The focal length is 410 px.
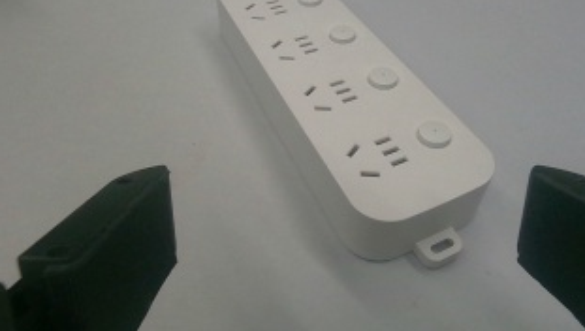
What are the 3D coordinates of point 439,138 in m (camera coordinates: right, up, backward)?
(0.062, 0.012, -0.172)

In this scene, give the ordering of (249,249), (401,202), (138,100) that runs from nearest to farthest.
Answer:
(401,202) < (249,249) < (138,100)

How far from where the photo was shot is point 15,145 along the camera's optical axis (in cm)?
21.4

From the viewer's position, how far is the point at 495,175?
20.3 cm

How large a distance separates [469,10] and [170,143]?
239 millimetres

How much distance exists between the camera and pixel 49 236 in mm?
65

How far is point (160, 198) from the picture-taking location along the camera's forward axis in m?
0.084

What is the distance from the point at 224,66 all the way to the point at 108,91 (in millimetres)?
70

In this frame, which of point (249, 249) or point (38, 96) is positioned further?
point (38, 96)

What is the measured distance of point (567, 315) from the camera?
15.8 cm

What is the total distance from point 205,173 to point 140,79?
0.087 metres

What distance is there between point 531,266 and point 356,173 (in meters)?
0.081

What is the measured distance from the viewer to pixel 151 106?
23.3cm

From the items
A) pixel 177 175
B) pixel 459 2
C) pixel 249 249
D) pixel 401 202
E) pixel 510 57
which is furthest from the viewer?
pixel 459 2

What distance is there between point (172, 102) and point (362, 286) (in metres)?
0.147

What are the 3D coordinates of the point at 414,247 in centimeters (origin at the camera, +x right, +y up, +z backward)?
(5.1, -3.4, -16.8)

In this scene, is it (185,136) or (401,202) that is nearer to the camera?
(401,202)

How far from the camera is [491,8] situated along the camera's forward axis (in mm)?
302

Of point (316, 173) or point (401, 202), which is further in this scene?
point (316, 173)

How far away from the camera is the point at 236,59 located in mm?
254

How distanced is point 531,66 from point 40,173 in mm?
291

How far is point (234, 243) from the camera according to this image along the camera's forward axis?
17.8cm

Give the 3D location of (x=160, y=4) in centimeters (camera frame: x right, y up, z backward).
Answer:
(-9.8, 12.0, -30.3)
